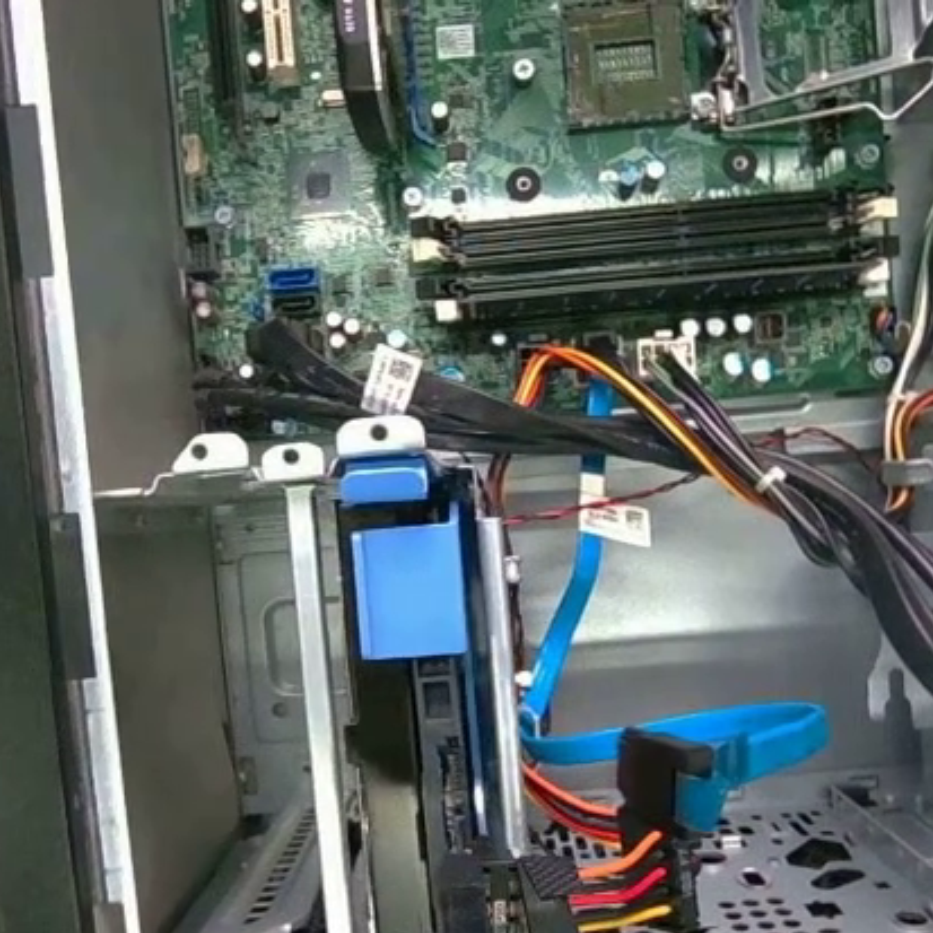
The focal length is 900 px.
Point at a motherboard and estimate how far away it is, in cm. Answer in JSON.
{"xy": [457, 181], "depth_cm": 31.2}
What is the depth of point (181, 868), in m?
0.245
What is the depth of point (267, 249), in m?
0.313
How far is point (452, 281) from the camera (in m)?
0.301
